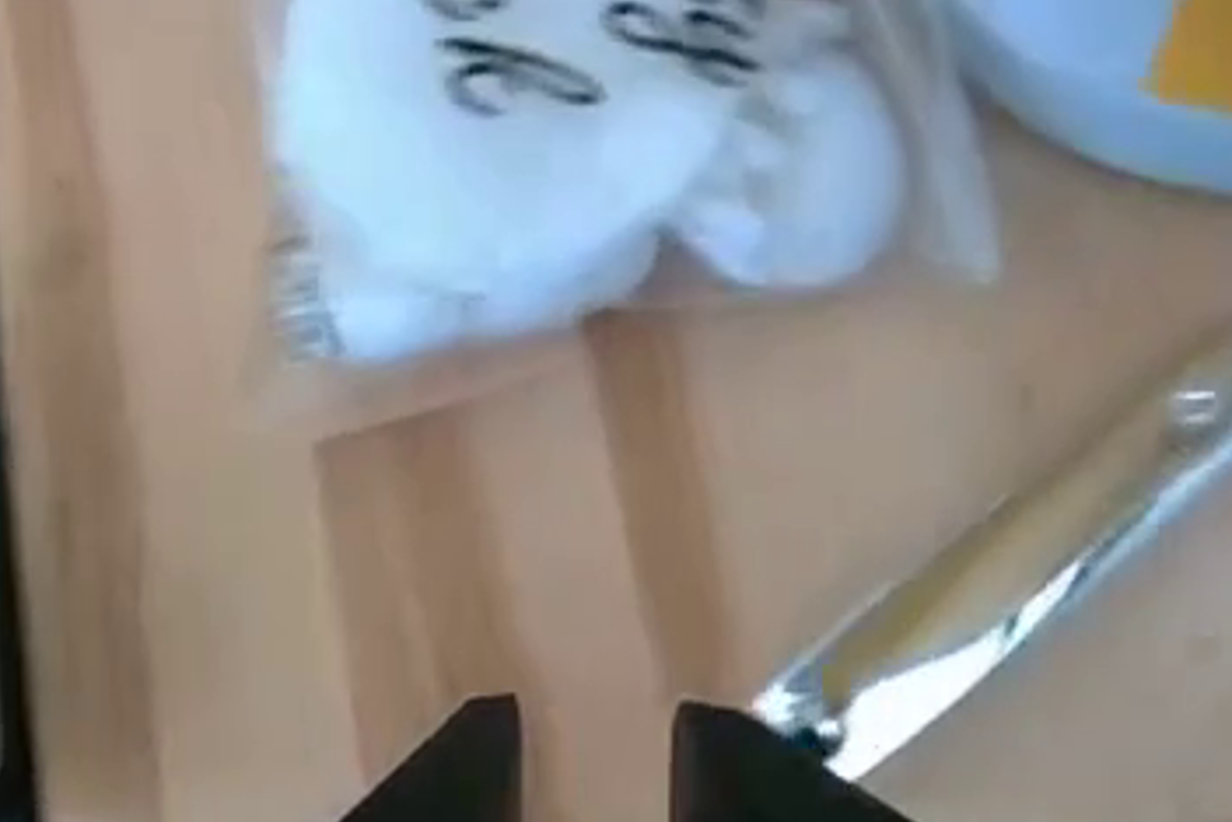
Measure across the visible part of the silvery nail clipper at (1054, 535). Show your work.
Real span ≈ 1.3 cm
Endpoints: (1022, 494), (1093, 585)
Span in pixels = √((1093 − 1022)² + (585 − 494)²) = 115 px
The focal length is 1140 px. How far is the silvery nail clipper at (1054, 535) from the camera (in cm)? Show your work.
Distance = focal length × real span ÷ span in pixels = 1140 × 1.3 ÷ 115 = 12.9 cm
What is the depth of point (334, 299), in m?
0.147
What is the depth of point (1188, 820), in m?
0.127
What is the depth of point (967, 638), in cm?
13.4
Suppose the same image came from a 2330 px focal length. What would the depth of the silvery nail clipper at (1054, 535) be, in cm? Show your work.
Distance = focal length × real span ÷ span in pixels = 2330 × 1.3 ÷ 115 = 26.3 cm
